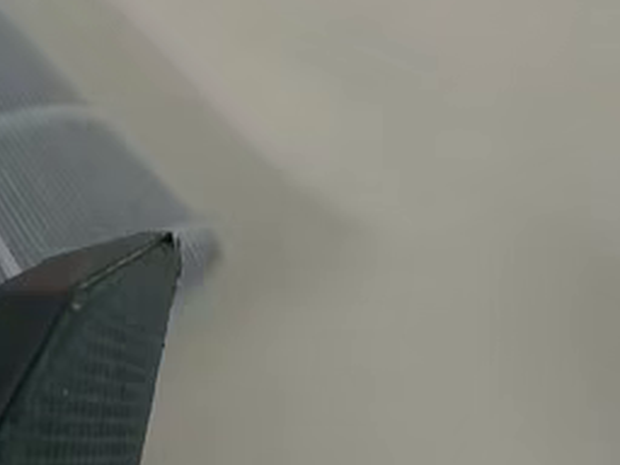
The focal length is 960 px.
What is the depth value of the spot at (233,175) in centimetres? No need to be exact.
20 centimetres

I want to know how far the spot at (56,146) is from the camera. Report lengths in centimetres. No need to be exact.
17 centimetres

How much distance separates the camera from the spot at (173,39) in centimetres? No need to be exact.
22 centimetres

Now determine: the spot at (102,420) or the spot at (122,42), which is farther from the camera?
the spot at (122,42)

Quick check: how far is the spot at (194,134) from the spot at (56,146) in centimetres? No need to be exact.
4 centimetres

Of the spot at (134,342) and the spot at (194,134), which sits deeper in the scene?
the spot at (194,134)

